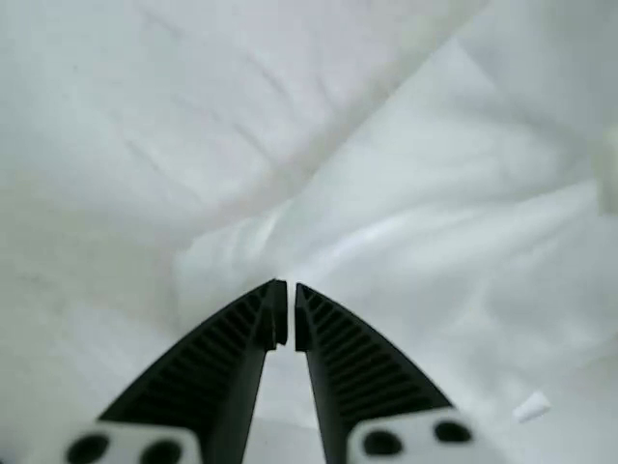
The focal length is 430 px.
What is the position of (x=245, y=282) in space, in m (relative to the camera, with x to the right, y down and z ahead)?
(-0.024, 0.020, 0.170)

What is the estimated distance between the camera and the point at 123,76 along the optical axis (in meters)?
0.144

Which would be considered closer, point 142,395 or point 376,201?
point 142,395

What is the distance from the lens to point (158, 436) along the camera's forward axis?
72 mm

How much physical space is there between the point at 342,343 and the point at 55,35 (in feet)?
0.434

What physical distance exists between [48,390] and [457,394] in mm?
179

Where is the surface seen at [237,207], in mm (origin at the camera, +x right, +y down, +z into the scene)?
(-26, -9, 160)

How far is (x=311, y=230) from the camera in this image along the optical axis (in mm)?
158

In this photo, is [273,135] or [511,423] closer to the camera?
[273,135]

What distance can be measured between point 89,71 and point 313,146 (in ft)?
0.255

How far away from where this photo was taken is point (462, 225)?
15.9cm

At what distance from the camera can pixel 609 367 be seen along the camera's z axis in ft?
0.590

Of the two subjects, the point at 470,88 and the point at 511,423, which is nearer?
the point at 470,88

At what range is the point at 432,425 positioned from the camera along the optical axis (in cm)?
7.6

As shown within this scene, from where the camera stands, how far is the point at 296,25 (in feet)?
0.449

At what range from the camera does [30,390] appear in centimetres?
19.4

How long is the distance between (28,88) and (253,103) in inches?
2.99
